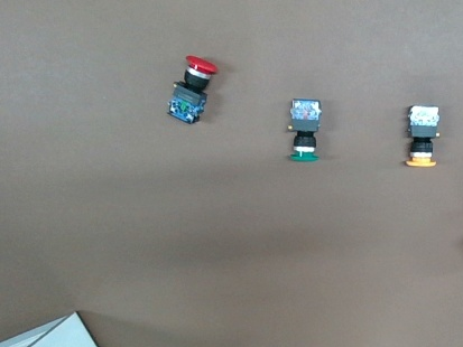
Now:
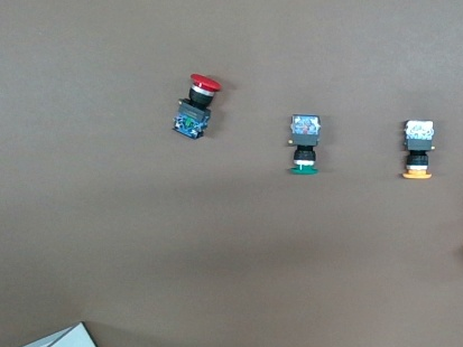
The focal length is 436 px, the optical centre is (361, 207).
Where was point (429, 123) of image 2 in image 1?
[435, 109]
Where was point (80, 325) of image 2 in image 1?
[74, 314]
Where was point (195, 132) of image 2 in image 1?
[191, 117]
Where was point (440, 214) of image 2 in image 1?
[444, 203]
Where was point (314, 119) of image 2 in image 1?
[315, 103]
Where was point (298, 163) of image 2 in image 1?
[298, 150]
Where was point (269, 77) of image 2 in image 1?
[268, 60]
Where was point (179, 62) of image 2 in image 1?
[174, 43]
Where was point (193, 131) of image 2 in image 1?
[188, 115]
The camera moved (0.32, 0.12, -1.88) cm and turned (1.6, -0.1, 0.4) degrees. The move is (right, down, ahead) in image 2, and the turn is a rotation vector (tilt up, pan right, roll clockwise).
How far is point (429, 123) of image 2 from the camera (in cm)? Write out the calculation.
In image 1: (435, 109)
Lens distortion: small
Without the rotation = (435, 109) rotated by (-1.6, 0.1, -0.4) degrees = (435, 121)
Parallax in x = 435 − 429 = 6 px, too small to triangulate
Estimated depth ≈ 56.3 cm
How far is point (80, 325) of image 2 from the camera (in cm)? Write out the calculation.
In image 1: (74, 314)
Lens distortion: small
Without the rotation = (74, 314) rotated by (-1.6, 0.1, -0.4) degrees = (74, 329)
Parallax in x = 74 − 80 = -6 px, too small to triangulate
Estimated depth ≈ 63.9 cm
